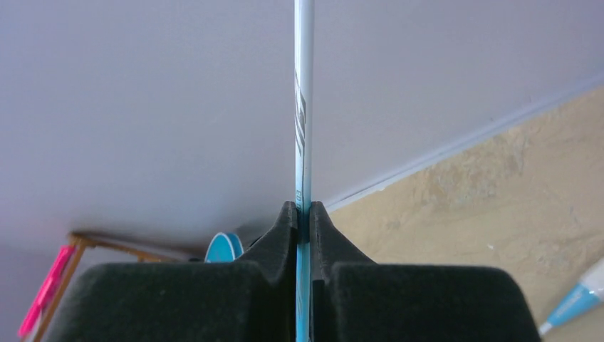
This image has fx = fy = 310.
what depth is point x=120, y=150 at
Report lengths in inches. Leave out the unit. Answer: 16.6
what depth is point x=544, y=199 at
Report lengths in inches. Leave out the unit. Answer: 14.0
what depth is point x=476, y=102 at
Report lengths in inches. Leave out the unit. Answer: 15.2
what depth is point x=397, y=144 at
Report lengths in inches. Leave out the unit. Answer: 17.6
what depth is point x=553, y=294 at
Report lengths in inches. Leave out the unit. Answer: 12.4
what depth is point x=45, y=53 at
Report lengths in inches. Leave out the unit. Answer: 11.8
